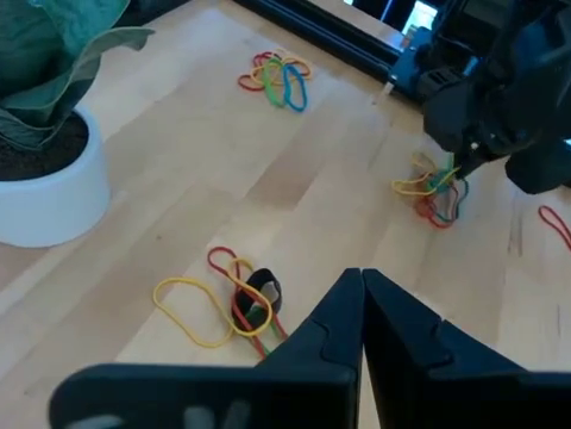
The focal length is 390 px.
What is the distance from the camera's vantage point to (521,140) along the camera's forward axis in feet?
0.976

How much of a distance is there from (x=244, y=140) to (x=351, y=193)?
131 millimetres

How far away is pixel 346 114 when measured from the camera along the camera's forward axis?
498mm

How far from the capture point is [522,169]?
339mm

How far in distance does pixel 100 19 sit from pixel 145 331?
207 mm

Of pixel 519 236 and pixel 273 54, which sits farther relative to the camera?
pixel 273 54

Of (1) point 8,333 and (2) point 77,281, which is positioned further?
(2) point 77,281

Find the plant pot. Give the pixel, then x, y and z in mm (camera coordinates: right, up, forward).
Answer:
(18, 179), at (-175, 23, 264)

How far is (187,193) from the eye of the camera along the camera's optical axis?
0.370 meters

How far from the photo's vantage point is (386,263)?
37.7 centimetres

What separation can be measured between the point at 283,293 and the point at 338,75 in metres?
0.350

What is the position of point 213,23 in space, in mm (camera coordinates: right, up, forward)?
(-99, 265, 543)

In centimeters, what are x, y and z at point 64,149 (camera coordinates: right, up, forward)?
(-15.8, 4.6, 28.7)

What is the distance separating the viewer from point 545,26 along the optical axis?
262 millimetres

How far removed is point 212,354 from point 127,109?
26.9cm

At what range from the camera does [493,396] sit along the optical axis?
36mm

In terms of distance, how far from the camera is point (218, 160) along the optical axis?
0.402 meters

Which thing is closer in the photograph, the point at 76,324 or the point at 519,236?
the point at 76,324
